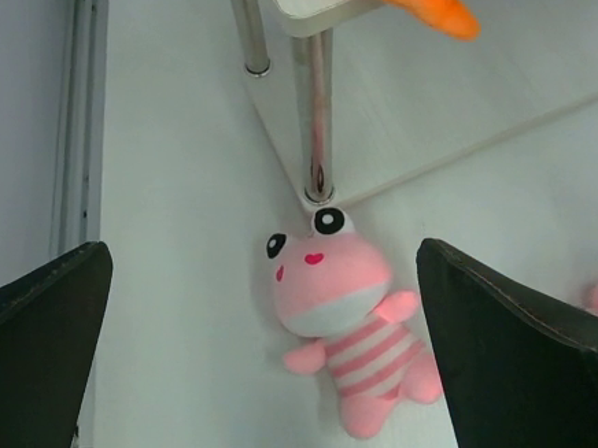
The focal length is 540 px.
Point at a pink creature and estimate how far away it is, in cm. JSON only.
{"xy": [331, 277], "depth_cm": 45.7}
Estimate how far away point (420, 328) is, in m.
0.516
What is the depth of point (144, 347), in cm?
54.5
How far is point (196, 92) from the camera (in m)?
0.652
